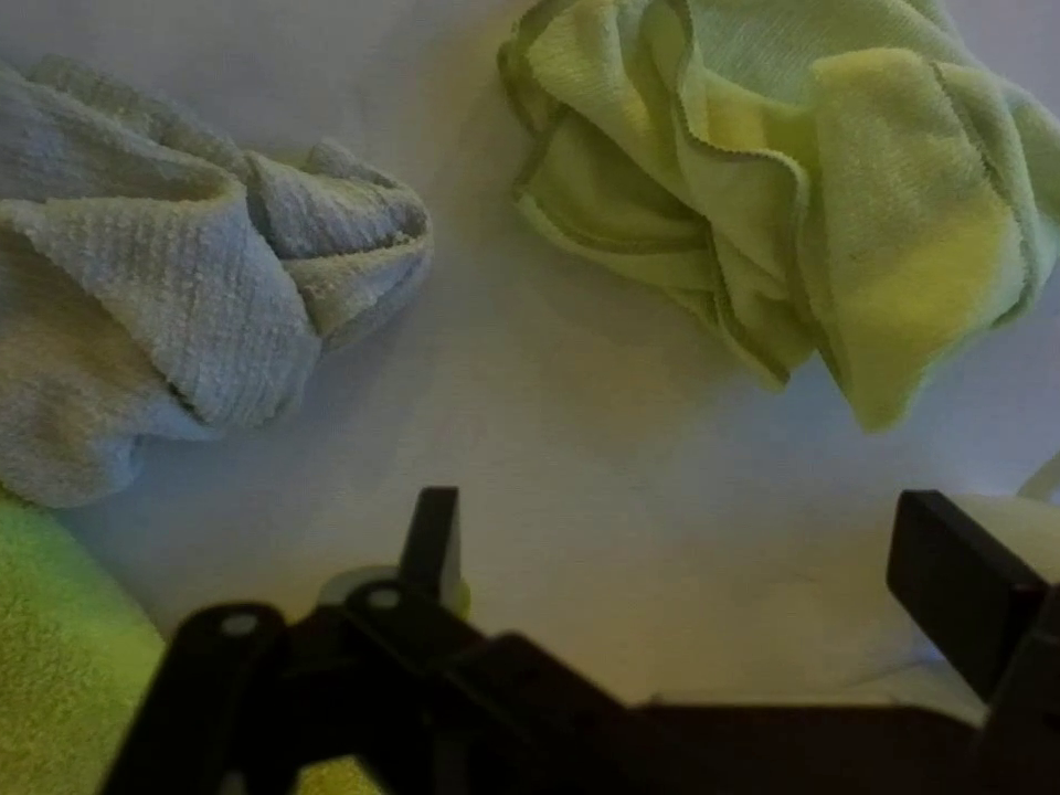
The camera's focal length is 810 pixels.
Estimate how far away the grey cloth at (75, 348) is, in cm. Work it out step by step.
Actual size ≈ 13.7 cm
Edges: (28, 498), (155, 98)
Size in the image = sqrt((155 - 28)^2 + (498 - 98)^2) = 420 px
Distance from the camera = focal length * actual size / size in the image = 810 * 13.7 / 420 = 26.4 cm
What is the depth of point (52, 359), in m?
0.25
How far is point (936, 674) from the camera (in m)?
0.36
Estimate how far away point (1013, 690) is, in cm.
8.9
